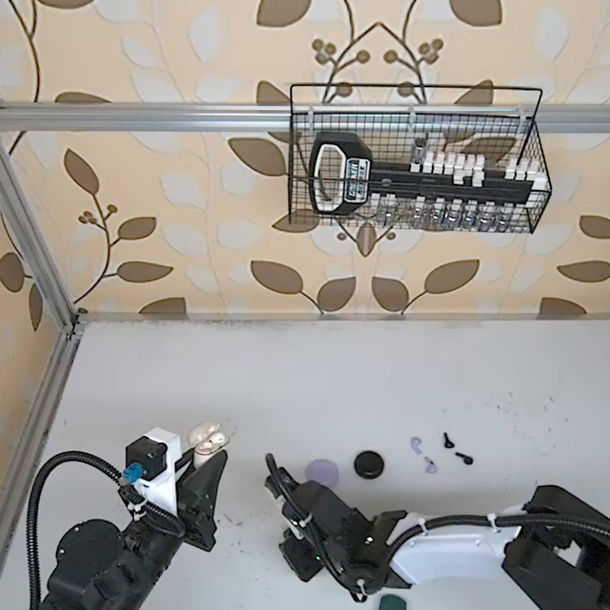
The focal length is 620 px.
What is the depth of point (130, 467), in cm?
57.5
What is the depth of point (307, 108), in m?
0.92
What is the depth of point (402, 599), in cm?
86.1
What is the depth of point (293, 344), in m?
1.22
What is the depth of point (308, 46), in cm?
86.7
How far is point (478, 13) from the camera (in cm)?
83.5
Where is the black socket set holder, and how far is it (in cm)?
(346, 176), 85.1 cm
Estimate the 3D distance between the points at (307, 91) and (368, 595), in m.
0.70
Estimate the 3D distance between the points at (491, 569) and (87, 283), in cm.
96.4
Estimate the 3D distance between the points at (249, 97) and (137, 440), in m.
0.59
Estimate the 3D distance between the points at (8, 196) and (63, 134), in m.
0.15
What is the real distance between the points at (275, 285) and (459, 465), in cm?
48.8
